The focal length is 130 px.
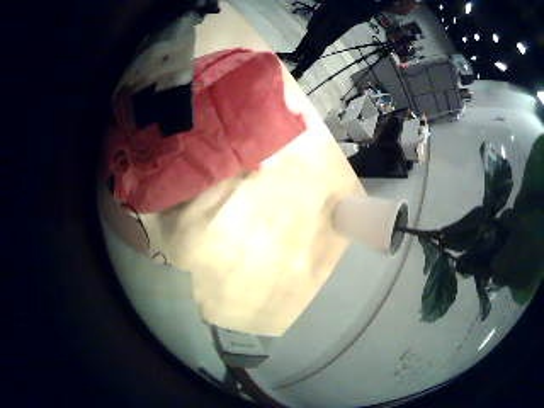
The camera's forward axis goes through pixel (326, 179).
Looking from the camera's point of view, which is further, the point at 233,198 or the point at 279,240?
the point at 279,240

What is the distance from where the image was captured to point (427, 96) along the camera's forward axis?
120.3cm

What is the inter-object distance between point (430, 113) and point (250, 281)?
7.653 feet

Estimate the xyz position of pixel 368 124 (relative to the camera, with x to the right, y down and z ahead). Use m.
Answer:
(0.469, -0.619, 1.334)

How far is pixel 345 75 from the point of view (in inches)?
62.43

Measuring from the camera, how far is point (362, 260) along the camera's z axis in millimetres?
781

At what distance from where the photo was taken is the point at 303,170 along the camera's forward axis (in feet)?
1.189

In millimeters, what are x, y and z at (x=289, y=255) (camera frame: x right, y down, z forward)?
(-109, 226, 335)

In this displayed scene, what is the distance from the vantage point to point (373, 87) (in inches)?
57.70

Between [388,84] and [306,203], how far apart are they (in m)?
2.011

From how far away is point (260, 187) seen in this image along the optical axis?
0.287m

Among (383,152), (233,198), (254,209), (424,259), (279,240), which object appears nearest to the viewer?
(233,198)

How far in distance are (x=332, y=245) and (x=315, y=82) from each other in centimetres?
161.8

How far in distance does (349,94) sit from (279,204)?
1.923 meters

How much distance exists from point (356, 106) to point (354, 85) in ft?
1.156

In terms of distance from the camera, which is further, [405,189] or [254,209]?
[405,189]

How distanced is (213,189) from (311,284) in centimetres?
44.8

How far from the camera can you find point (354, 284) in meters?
0.686

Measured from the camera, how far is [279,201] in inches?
12.52

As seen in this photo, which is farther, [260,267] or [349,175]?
[349,175]

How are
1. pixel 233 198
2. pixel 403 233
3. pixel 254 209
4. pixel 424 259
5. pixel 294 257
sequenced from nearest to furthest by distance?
1. pixel 233 198
2. pixel 254 209
3. pixel 294 257
4. pixel 403 233
5. pixel 424 259

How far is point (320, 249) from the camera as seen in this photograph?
40.9cm

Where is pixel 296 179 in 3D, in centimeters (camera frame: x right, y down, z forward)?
(-8.3, -0.1, 34.9)
